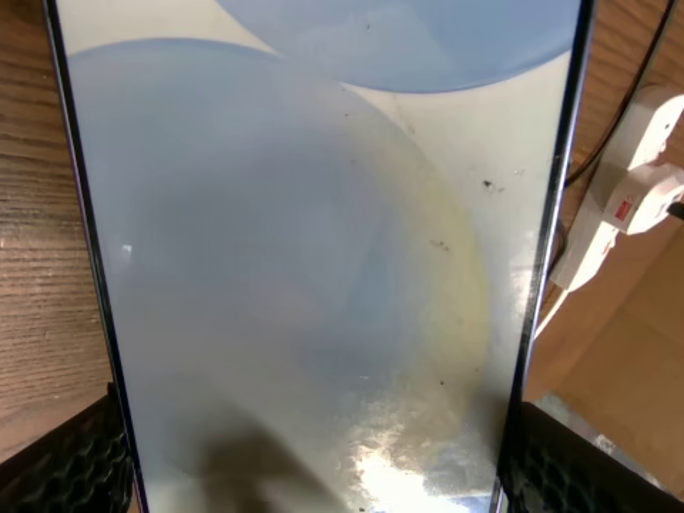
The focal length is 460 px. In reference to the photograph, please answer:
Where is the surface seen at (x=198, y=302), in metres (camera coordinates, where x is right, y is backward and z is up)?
(-0.024, -0.075, -0.008)

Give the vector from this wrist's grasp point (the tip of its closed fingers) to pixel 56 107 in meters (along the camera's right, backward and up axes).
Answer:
(-0.081, -0.039, 0.078)

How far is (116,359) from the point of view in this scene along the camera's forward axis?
79mm

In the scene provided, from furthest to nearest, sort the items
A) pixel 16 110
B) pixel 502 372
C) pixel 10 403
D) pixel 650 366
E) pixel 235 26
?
pixel 650 366 → pixel 10 403 → pixel 16 110 → pixel 502 372 → pixel 235 26

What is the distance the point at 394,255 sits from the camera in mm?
74

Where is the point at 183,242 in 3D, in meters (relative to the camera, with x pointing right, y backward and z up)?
(-0.025, -0.072, 0.002)

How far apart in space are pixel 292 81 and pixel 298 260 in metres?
0.027

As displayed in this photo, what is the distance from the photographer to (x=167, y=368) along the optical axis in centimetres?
7.9

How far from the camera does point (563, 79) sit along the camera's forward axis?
0.217ft

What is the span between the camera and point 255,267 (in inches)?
2.90

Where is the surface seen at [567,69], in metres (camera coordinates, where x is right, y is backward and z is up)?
(0.032, -0.066, 0.026)

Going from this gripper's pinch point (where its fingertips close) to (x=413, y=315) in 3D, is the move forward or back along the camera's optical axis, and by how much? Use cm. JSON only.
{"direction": "back", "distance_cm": 1.7}

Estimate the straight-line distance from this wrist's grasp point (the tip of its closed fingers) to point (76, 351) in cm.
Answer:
13.8

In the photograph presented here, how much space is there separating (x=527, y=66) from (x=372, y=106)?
0.022 m

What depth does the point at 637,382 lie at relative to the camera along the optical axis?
0.811 metres

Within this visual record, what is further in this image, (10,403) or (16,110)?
(10,403)

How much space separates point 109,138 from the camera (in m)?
0.066

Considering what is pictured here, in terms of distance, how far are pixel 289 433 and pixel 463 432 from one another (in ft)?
0.106

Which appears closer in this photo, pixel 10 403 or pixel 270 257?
pixel 270 257

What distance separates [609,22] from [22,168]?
1.069 feet

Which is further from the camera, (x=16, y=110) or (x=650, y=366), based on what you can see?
(x=650, y=366)

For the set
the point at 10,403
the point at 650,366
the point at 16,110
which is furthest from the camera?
the point at 650,366

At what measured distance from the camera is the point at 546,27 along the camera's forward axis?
64 millimetres

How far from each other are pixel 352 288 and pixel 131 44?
48 millimetres

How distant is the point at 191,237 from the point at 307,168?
0.021 meters

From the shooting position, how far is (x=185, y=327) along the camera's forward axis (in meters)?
0.077

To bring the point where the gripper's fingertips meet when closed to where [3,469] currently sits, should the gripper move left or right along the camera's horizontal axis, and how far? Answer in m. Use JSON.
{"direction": "left", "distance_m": 0.042}
